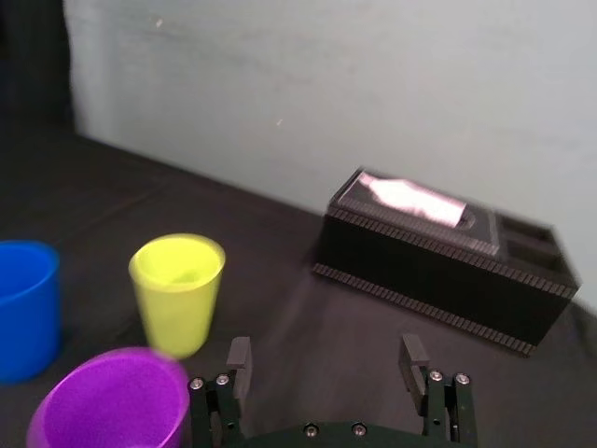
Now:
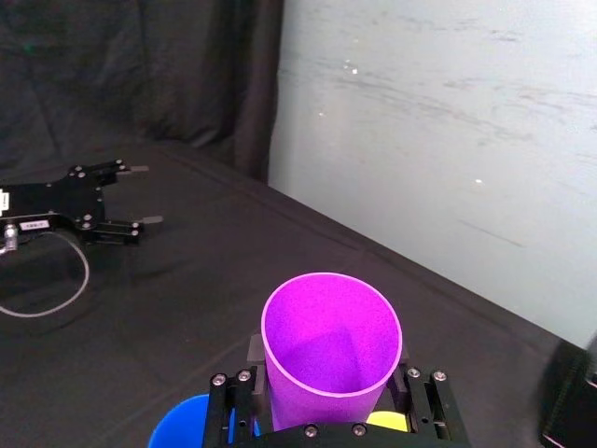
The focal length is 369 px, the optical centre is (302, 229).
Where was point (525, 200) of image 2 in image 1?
[315, 134]
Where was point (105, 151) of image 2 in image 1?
out of view
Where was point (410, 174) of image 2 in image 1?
[224, 122]
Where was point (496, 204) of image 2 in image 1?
[295, 141]
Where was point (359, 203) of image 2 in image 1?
[182, 157]
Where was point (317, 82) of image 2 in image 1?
[122, 33]
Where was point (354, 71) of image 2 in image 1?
[159, 23]
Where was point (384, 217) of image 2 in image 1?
[207, 166]
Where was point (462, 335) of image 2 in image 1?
[261, 224]
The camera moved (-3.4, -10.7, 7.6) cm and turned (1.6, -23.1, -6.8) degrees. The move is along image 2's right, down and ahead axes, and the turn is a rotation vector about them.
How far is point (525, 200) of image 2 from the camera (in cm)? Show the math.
Same point in image 1: (315, 134)
Lens distortion: small
With the camera's turn undone = (315, 134) rotated by (-1.6, 23.1, 6.8) degrees = (486, 147)
Disparity in y = 147 - 200 = -53 px
Pixels from centre = 147 - 229 = -82 px
Depth = (focal length × move down - pixels from centre × move ahead) / disparity = (369 × (-10.7) - (-82) × 7.6) / (-53) = (-3948.3 - (-623.2)) / (-53) = -3325.1 / (-53) = 62.7 cm
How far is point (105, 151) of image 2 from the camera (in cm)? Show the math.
Same point in image 1: out of view, so can't triangulate
Depth by eye ≈ 77.5 cm
